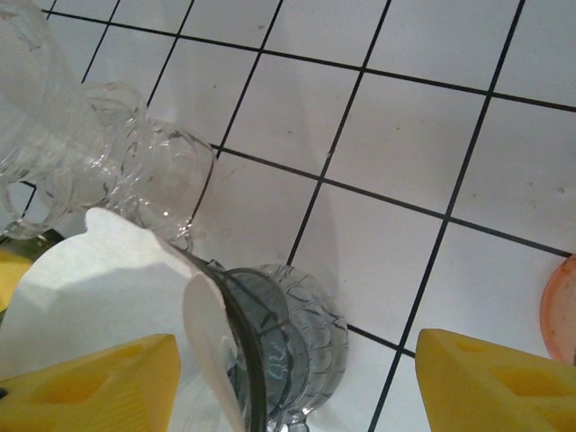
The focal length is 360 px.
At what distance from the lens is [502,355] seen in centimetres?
7.3

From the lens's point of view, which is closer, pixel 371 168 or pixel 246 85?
pixel 371 168

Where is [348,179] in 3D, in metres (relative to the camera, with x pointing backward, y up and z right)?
(-0.284, 0.032, 0.049)

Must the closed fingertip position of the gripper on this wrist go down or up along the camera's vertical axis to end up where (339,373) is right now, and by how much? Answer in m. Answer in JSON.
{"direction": "down", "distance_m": 0.072}

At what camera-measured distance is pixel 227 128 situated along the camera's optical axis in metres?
0.33

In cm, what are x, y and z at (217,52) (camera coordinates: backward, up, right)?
(-34.5, 16.3, -6.9)

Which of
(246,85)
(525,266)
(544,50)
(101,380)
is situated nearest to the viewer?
(101,380)

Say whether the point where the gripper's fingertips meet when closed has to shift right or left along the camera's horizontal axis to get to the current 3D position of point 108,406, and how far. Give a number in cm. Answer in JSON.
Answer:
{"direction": "left", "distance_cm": 3.3}

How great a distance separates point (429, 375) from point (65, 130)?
193mm

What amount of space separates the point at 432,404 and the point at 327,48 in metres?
0.30

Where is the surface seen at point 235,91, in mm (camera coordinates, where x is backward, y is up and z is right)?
(-331, 120, -49)

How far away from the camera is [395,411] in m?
0.24

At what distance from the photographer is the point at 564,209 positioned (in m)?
0.24

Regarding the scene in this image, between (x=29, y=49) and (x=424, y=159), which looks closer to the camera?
(x=29, y=49)

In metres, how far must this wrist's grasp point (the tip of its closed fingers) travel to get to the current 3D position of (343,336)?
0.17

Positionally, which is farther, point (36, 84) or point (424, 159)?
point (424, 159)

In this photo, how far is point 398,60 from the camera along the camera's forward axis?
0.29 metres

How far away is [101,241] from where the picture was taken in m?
0.11

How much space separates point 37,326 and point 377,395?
21.5 centimetres

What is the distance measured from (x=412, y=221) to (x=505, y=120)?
0.10m

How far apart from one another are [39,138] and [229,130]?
0.586ft

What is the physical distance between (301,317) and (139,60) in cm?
32.7

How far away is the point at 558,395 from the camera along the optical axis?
0.199 ft

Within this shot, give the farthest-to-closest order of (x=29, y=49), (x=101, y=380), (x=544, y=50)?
(x=544, y=50), (x=29, y=49), (x=101, y=380)

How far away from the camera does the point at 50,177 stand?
19.2cm

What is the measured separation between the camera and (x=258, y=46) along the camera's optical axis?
332 mm

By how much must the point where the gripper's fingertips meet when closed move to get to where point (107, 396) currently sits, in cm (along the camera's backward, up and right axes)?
(3.2, 0.4, -3.3)
